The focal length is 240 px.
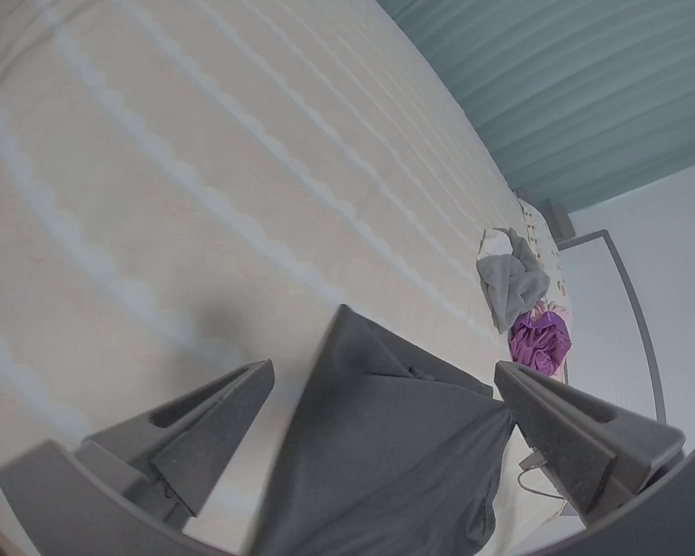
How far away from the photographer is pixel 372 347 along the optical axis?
0.618 ft

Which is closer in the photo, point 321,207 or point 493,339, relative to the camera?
point 321,207

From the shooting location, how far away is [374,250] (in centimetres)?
23.6

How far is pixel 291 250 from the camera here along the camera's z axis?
7.07 inches

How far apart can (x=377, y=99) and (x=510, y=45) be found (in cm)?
120.3

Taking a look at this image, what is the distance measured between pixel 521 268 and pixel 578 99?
1.322 metres

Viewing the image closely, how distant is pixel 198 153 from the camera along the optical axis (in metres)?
0.146

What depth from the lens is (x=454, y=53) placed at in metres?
0.854

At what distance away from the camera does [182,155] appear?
0.454 feet

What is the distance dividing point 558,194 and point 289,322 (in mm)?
1903

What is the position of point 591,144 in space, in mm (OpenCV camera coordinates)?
(1427, -768, 843)

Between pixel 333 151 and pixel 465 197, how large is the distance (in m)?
0.355

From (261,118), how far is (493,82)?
1424mm

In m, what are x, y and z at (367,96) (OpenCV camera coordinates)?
(0.023, -0.276, 0.309)

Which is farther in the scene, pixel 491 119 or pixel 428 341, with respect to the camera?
pixel 491 119

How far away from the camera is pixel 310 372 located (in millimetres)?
165

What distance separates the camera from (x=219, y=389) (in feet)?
0.248

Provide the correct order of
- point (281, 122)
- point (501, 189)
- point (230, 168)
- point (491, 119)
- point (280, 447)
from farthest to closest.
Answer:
point (491, 119) > point (501, 189) > point (281, 122) > point (230, 168) > point (280, 447)

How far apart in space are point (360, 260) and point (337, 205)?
0.055 m

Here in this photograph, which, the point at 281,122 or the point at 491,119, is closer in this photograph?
the point at 281,122

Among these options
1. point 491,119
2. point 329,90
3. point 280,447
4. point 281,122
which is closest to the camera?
point 280,447

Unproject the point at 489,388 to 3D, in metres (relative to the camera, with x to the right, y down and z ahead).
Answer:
(0.198, 0.166, 0.298)

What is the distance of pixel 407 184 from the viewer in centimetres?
31.0
